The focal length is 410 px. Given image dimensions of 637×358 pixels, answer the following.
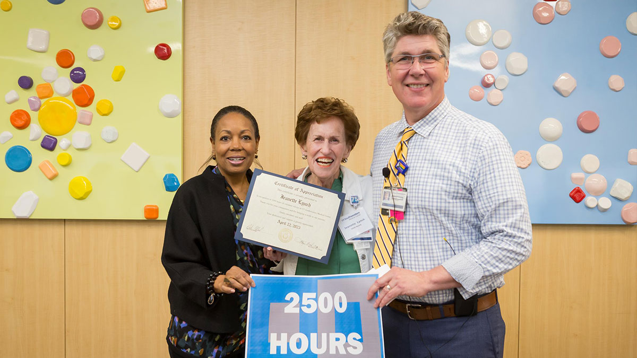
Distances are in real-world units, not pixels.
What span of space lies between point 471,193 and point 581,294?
81.9 inches

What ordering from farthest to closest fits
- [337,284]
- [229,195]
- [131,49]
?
[131,49] > [229,195] > [337,284]

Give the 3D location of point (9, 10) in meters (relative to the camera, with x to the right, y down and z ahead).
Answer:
(-2.02, -1.10, 2.71)

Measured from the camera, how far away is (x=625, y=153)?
2846 millimetres

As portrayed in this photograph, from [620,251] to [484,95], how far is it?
1.48m

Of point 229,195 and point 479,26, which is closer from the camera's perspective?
point 229,195

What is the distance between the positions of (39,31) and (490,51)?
299 centimetres

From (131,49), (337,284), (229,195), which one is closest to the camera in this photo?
(337,284)

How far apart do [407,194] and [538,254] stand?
1.86 meters

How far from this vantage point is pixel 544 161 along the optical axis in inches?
111

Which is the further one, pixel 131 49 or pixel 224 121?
pixel 131 49

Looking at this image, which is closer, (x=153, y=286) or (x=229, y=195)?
(x=229, y=195)

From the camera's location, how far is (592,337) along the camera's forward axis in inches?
115

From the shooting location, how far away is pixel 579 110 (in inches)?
111

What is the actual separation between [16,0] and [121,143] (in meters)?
1.16

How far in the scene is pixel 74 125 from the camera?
2.73 m

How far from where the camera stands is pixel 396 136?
1.73 m

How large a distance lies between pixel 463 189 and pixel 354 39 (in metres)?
1.71

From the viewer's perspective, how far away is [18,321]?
2.81m

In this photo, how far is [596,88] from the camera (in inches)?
111

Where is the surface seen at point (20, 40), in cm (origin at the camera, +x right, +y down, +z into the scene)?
(-196, -91, 272)

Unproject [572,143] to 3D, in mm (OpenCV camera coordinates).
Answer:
(1743, -240, 2834)

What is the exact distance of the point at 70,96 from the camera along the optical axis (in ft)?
8.96
